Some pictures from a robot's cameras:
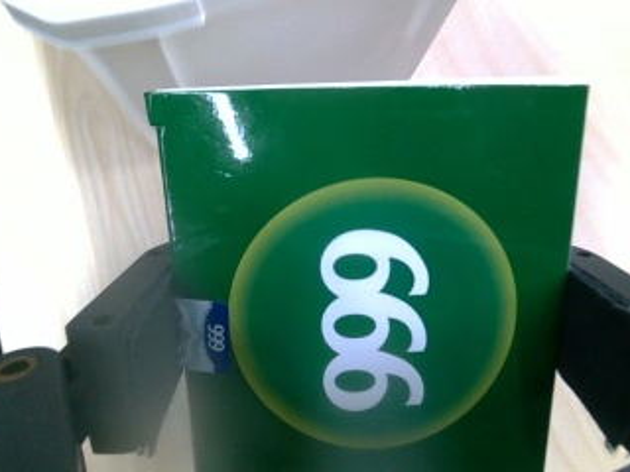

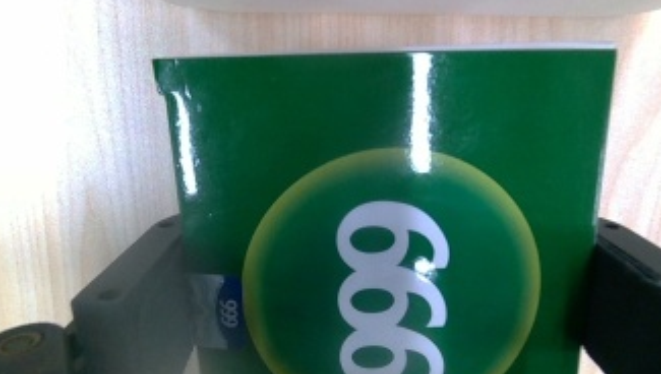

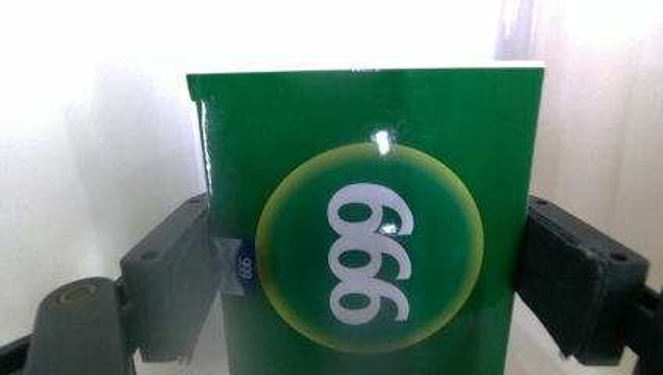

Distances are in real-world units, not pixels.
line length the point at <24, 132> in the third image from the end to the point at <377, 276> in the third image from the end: 24.5cm
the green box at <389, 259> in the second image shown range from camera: 7.6cm
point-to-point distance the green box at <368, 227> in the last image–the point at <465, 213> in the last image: 2.2cm
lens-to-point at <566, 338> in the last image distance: 6.9cm
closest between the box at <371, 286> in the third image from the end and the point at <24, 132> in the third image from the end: The box at <371, 286> in the third image from the end
